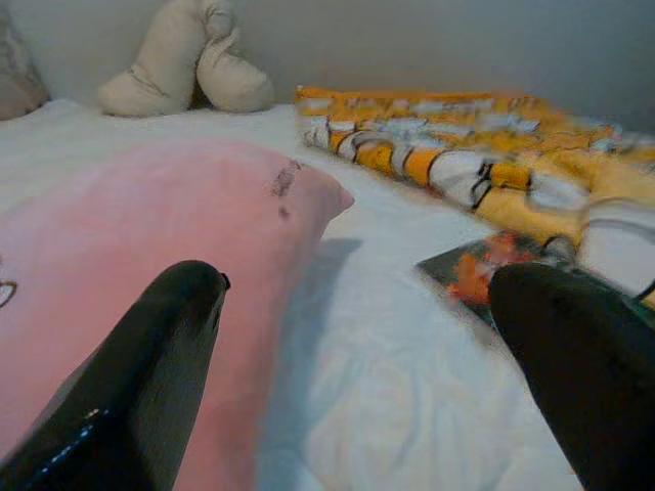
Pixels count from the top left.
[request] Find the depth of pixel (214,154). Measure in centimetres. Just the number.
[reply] 34.6
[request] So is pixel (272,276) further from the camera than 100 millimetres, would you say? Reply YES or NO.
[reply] YES
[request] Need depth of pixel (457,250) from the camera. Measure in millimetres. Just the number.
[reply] 461
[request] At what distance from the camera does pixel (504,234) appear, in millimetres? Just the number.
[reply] 480
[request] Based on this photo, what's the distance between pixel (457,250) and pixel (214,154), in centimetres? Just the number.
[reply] 27.5
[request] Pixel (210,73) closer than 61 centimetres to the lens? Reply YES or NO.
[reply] NO
